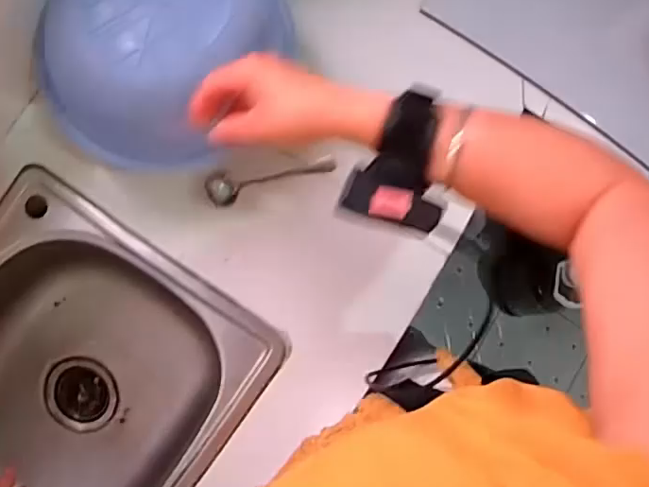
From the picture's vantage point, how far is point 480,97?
2.359 ft

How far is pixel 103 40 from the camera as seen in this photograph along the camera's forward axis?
0.481 m

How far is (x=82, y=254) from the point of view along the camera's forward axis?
79.2 cm

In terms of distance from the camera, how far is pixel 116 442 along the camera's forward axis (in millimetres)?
763

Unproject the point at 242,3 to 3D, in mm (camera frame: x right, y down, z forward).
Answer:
(-75, -230, 520)

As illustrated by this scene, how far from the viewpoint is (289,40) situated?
1.967 feet

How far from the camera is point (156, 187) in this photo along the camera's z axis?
0.666 metres

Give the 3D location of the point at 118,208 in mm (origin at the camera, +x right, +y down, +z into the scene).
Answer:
(-245, -39, 662)

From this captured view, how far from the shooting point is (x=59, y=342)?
30.58 inches

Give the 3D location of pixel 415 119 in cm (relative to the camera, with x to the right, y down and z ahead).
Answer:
(6.3, -8.3, 38.7)

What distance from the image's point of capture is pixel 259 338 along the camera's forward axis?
0.654m

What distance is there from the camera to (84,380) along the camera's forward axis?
78.1 centimetres
